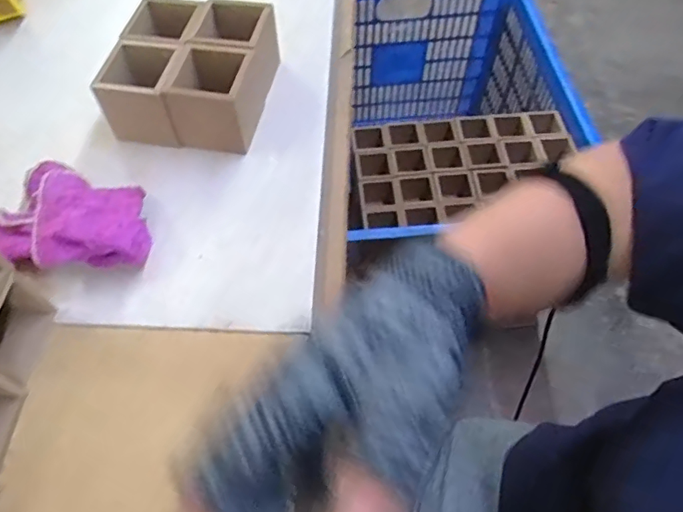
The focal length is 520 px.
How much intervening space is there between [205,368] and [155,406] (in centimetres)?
4.0

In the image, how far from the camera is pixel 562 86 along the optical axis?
89.8cm

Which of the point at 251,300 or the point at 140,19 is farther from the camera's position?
the point at 140,19

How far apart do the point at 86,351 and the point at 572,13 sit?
5.819 ft

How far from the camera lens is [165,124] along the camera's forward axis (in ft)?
1.40

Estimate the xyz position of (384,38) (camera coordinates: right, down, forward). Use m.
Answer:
(0.099, -0.506, 1.217)

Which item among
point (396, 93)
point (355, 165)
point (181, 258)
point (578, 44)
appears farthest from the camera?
point (578, 44)

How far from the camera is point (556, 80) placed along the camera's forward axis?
2.981 ft

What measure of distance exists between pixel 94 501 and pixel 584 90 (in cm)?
157.3

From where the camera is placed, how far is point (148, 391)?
13.39 inches

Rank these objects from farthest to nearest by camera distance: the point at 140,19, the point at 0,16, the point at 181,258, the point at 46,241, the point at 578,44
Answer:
the point at 578,44, the point at 0,16, the point at 140,19, the point at 181,258, the point at 46,241

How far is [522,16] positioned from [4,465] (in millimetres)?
1086

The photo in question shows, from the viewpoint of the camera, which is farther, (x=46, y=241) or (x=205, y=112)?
(x=205, y=112)

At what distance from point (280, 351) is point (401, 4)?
3.317ft

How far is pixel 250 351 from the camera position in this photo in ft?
1.15

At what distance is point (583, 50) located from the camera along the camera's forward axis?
5.134 feet

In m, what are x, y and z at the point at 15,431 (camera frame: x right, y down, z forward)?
(-0.209, 0.113, 0.321)

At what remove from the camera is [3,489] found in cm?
30.3

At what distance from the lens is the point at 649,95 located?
5.018 feet

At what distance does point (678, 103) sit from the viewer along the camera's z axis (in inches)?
61.60

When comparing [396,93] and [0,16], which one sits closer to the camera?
[0,16]

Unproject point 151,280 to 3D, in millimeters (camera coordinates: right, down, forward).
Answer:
(-143, 18, 381)

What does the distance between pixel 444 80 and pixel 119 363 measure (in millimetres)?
1174
